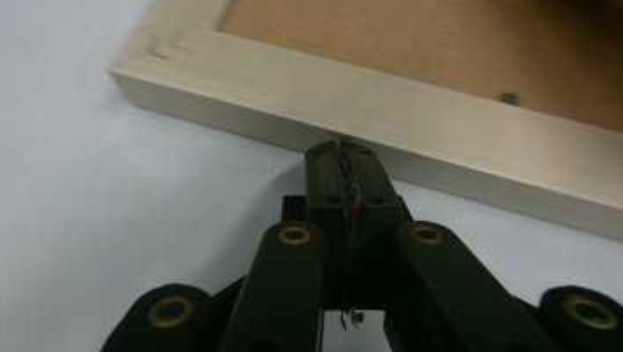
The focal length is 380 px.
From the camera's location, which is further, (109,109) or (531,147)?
(109,109)

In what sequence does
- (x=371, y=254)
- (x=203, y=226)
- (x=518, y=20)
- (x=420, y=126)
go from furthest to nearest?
(x=518, y=20) → (x=203, y=226) → (x=420, y=126) → (x=371, y=254)

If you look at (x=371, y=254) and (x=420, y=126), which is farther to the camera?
(x=420, y=126)

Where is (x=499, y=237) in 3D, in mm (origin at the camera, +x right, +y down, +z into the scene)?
(70, 23, 143)

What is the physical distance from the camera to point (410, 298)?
2.66 inches

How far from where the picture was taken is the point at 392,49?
0.547ft

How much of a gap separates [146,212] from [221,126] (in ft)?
0.145

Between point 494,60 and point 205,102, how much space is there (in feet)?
0.412

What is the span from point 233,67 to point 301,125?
40mm

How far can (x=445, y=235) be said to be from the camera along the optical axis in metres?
0.073

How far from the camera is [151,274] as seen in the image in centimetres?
13.6

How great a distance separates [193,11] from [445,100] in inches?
4.13

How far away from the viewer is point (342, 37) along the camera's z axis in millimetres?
170

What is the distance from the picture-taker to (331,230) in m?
0.079

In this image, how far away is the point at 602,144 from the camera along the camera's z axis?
0.132 meters

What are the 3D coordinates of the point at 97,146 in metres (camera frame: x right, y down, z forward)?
(-0.088, -0.012, 0.154)

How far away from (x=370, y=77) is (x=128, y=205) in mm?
102

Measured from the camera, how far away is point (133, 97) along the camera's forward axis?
0.153 m

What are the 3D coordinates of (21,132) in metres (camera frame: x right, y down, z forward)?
(-0.122, -0.018, 0.155)

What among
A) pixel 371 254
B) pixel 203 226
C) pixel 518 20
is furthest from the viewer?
pixel 518 20

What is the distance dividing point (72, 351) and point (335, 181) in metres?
0.112

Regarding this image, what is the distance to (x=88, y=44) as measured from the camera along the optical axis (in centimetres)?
17.1
